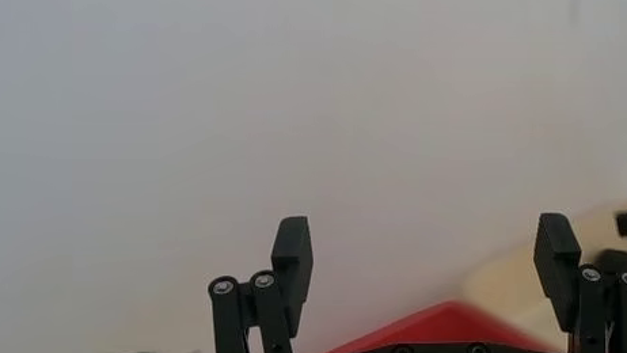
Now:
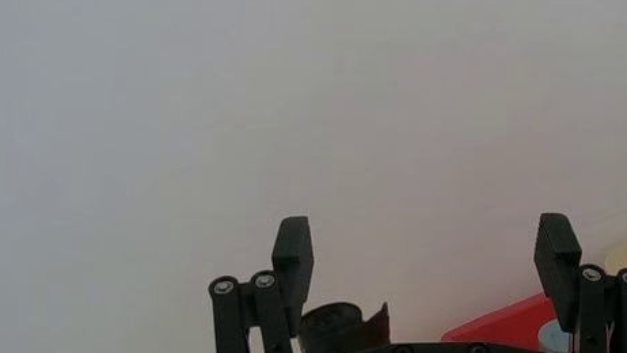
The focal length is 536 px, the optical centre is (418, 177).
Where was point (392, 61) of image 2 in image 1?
[138, 52]
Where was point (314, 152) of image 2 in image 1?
[10, 165]
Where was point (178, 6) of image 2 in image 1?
out of view
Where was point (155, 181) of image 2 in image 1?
out of view
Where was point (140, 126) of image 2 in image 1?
out of view
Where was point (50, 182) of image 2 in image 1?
out of view
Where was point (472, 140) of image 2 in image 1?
[250, 156]
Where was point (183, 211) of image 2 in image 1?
out of view
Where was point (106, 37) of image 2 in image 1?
out of view
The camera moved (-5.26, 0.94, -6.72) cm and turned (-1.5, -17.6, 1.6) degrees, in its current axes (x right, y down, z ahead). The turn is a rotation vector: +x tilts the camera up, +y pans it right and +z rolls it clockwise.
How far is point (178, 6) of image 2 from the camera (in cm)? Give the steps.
Same point in image 1: out of view, so can't triangulate
Depth: about 38.5 cm
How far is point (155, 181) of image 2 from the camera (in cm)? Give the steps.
Same point in image 1: out of view, so can't triangulate
Depth: about 39.9 cm
